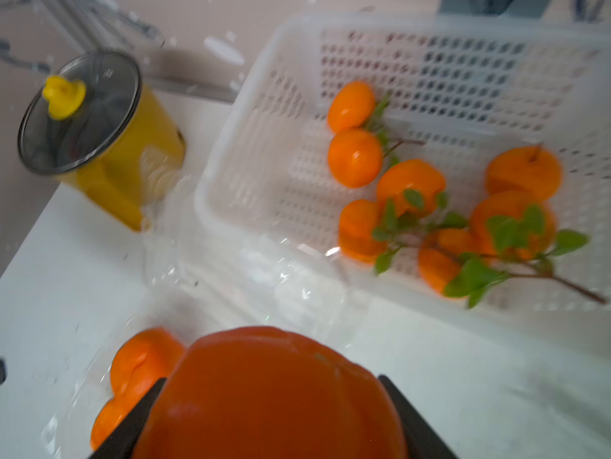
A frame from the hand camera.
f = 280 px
will need to grip the lid, how wide is it
[A] 14 cm
[B] 9 cm
Answer:
[B] 9 cm
In the real world, how long is the lid?
[A] 8 cm
[B] 17 cm
Answer:
[B] 17 cm
So how far away from us is the white basket at (489, 85) in this picture?
[A] 17 cm
[B] 10 cm
[C] 29 cm
Answer:
[C] 29 cm
